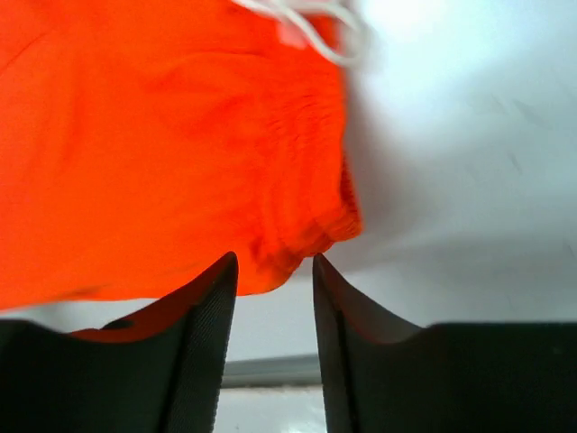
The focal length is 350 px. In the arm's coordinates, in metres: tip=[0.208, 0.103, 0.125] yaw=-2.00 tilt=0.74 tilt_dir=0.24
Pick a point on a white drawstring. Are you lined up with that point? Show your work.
White drawstring: at (295, 17)
Going straight down, the gripper lands at: (339, 215)
Error right in the image: about -0.037 m
Error up in the image: about 0.110 m
Image right, in the arm's axes = (cos(yaw), sin(yaw)) = (cos(-2.00), sin(-2.00)) = (-0.416, -0.909)
Image up, in the arm's axes = (-sin(yaw), cos(yaw)) = (0.909, -0.416)
Move = error right * image right + error up * image up = -0.037 * (-0.416, -0.909) + 0.110 * (0.909, -0.416) = (0.115, -0.012) m
Target = tip + move = (0.208, 0.103) + (0.115, -0.012) = (0.323, 0.091) m
Length of the move = sqrt(0.115^2 + (-0.012)^2) = 0.116 m
Lined up (within 0.02 m)? 0.116 >= 0.02, so no
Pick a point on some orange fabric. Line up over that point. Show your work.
Orange fabric: at (171, 137)
Going straight down, the gripper lands at: (339, 215)
Error right in the image: about -0.146 m
Error up in the image: about 0.037 m
Image right, in the arm's axes = (cos(yaw), sin(yaw)) = (cos(-2.00), sin(-2.00)) = (-0.416, -0.909)
Image up, in the arm's axes = (-sin(yaw), cos(yaw)) = (0.909, -0.416)
Move = error right * image right + error up * image up = -0.146 * (-0.416, -0.909) + 0.037 * (0.909, -0.416) = (0.094, 0.117) m
Target = tip + move = (0.208, 0.103) + (0.094, 0.117) = (0.302, 0.220) m
Length of the move = sqrt(0.094^2 + 0.117^2) = 0.150 m
Already lined up (within 0.02 m)? 0.150 >= 0.02, so no
